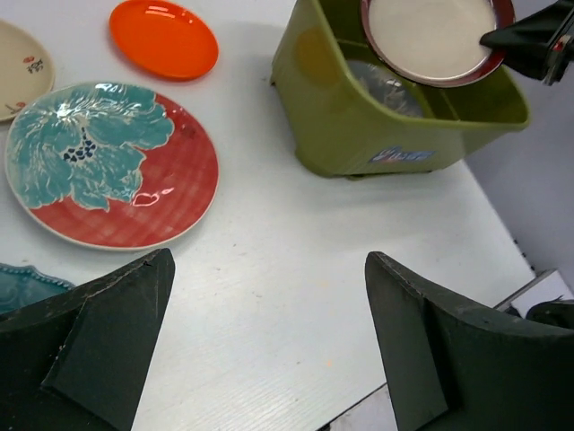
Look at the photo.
> Would you say the spot at column 352, row 244 lies more than 87 cm from where the camera is?
No
> the depth at the spot at column 368, row 200? Give it in cm. Roughly is fine.
Around 56 cm
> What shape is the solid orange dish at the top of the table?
Oval or round
> What's the camera's distance to the bin at column 358, row 118? Give it in cm. Roughly is fine.
Around 41 cm
> I'd like the distance from the camera to the spot at column 54, row 252. Give it in cm. Roughly is fine.
Around 34 cm
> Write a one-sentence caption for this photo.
Colorful plates lie on a white table while another gripper holds a plate over a green bin.
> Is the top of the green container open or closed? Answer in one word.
Open
